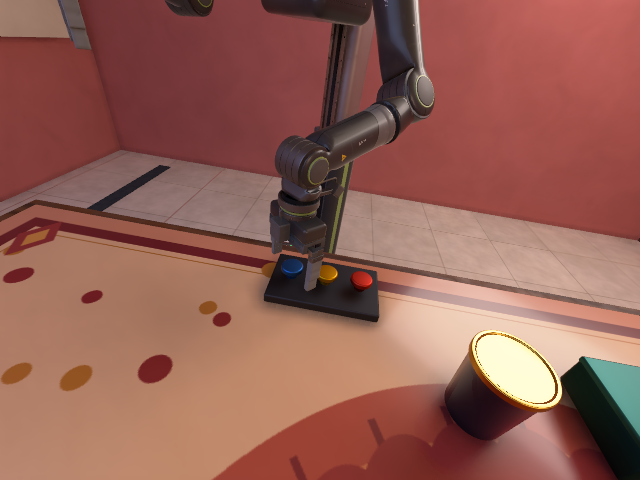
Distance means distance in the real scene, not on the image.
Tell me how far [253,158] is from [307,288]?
2.506 metres

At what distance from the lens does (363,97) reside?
2.343m

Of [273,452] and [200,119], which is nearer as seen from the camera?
[273,452]

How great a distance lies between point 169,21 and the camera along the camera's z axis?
7.280 feet

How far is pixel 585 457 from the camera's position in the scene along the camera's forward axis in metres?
0.390

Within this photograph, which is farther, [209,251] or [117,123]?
[117,123]

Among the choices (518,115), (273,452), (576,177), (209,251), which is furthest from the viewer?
(576,177)

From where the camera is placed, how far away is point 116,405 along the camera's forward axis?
0.369 m

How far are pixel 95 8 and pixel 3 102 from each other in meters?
1.042

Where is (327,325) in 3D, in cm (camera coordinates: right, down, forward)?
(1.4, 15.5, 51.4)

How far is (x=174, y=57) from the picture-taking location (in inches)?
92.85

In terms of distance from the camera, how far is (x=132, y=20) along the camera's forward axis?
2.248 metres

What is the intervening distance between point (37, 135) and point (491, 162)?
3640mm

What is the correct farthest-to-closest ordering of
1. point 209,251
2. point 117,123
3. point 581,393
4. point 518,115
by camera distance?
point 117,123 → point 518,115 → point 209,251 → point 581,393

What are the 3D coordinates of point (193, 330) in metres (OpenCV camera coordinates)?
(-0.211, 0.151, 0.471)

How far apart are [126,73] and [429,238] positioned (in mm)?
2962

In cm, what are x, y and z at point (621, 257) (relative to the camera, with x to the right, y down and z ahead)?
(258.7, 15.0, 242.8)

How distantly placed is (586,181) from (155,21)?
384.5 cm

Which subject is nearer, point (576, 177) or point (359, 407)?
point (359, 407)

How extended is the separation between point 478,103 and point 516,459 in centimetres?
254.3

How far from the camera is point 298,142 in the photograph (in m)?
0.409

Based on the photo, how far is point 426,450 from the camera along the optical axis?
373 millimetres

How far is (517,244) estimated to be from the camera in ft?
7.813
